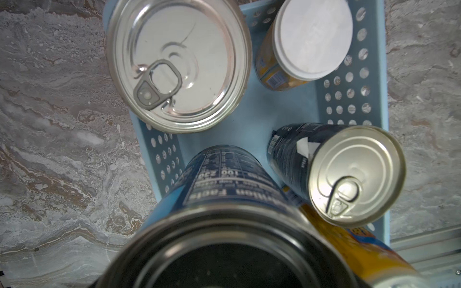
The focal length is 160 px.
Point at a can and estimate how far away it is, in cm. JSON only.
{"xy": [340, 164], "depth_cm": 11.7}
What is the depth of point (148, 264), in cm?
5.2
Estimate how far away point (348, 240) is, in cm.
13.6
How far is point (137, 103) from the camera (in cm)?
9.7
